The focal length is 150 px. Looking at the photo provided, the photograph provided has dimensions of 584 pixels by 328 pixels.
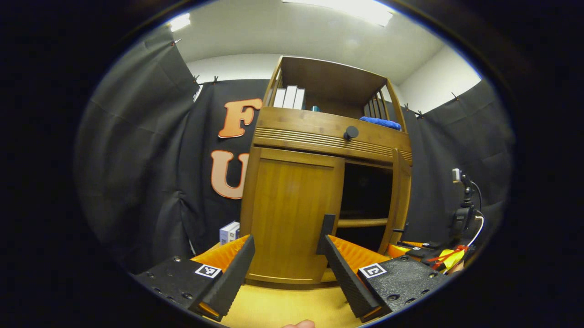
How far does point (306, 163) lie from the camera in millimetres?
411

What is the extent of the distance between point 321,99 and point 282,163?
708mm

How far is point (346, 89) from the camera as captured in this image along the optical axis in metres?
0.718

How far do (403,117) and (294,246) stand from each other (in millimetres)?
706

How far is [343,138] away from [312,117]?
127 mm

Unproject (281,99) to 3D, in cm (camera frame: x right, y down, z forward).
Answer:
(-3.8, -32.0, 55.9)

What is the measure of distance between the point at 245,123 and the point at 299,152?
620 mm

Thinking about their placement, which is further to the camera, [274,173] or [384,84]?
[384,84]

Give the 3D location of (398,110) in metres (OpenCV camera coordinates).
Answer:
(0.482, -0.286, 0.473)

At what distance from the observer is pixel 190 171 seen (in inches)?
32.23

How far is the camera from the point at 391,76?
1357mm

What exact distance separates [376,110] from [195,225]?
1477 millimetres

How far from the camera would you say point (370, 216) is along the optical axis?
543 mm

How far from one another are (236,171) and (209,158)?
226mm

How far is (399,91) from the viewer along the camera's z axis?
1423 mm

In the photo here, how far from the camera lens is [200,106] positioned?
88.5 cm

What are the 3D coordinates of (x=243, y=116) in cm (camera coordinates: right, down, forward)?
(-30.9, -37.4, 88.3)

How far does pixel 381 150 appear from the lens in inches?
16.38

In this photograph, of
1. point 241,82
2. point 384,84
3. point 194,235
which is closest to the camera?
point 384,84

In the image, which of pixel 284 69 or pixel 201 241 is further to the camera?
pixel 201 241

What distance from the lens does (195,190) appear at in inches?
32.93

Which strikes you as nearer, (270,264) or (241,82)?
(270,264)

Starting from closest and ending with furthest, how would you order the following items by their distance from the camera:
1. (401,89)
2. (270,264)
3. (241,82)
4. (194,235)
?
(270,264), (194,235), (241,82), (401,89)
